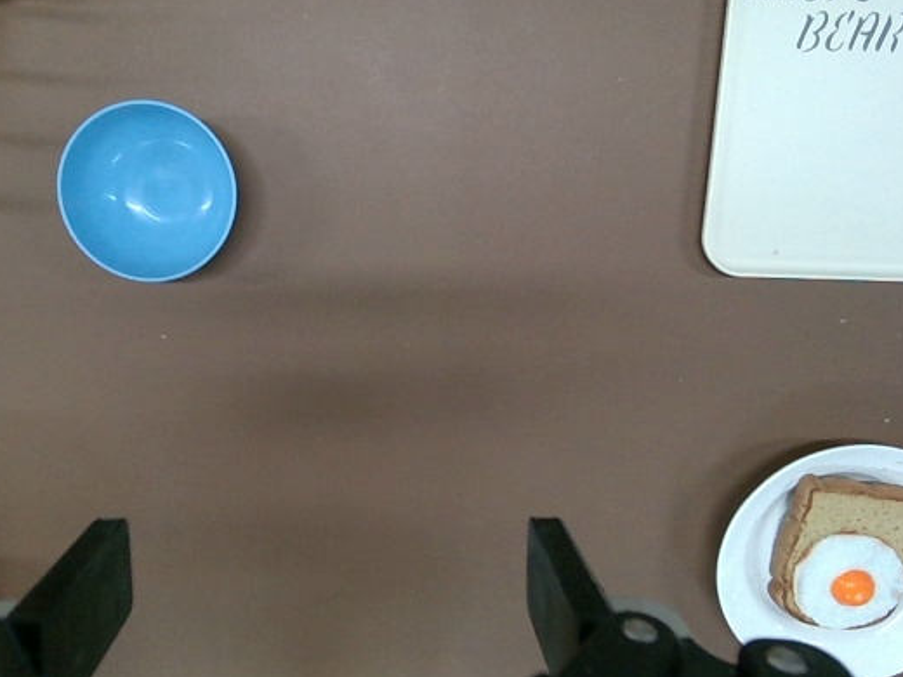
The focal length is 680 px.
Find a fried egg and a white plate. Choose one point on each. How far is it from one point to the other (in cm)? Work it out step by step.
Fried egg: at (851, 578), depth ≈ 55.4 cm
White plate: at (817, 144), depth ≈ 52.3 cm
Difference in the image plane ≈ 35.8 cm
Depth difference = 55.4 - 52.3 = 3.1 cm
Straight-line distance = √(difference in the image plane² + depth difference²) = √(35.8² + 3.1²) = 35.9 cm
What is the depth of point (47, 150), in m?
0.541
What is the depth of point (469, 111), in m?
0.528
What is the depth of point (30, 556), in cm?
60.8
